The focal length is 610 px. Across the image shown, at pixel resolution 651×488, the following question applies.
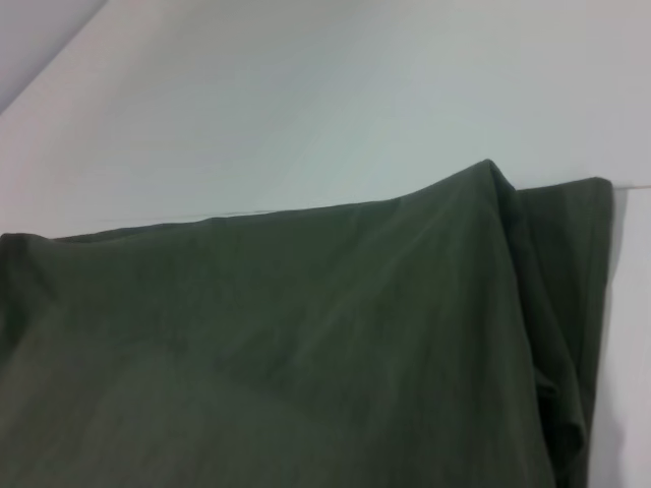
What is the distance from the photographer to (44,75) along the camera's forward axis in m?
0.95

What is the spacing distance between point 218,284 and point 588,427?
9.99 inches

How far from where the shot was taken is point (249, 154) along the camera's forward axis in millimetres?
527

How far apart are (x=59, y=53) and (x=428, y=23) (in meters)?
0.70

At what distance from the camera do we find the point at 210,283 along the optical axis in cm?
42.8

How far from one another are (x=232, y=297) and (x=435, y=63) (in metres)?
0.25

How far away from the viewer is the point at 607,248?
306 mm

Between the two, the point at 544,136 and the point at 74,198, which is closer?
the point at 544,136

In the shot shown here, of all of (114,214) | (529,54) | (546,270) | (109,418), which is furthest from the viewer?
(114,214)

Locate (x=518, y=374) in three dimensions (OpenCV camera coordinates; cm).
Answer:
(8.2, 5.6, 27.1)

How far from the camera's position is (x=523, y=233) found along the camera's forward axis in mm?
325

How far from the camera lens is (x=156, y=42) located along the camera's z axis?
82.9 cm

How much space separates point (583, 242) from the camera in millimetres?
313

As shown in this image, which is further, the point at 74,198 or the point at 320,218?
the point at 74,198

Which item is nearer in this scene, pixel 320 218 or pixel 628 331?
pixel 628 331

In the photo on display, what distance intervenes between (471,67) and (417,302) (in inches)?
9.09

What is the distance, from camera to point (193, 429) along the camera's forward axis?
0.34 meters

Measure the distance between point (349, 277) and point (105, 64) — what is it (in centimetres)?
64.2

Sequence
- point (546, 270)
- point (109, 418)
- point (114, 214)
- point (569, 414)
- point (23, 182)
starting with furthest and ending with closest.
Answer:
point (23, 182), point (114, 214), point (109, 418), point (546, 270), point (569, 414)

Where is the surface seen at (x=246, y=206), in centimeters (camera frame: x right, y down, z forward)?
(-6.5, -3.0, 47.4)

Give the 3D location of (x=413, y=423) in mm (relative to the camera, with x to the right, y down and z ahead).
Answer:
(37, 81, 280)

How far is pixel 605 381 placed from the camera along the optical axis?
0.27 meters

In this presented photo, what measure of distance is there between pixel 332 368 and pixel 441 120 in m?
0.21
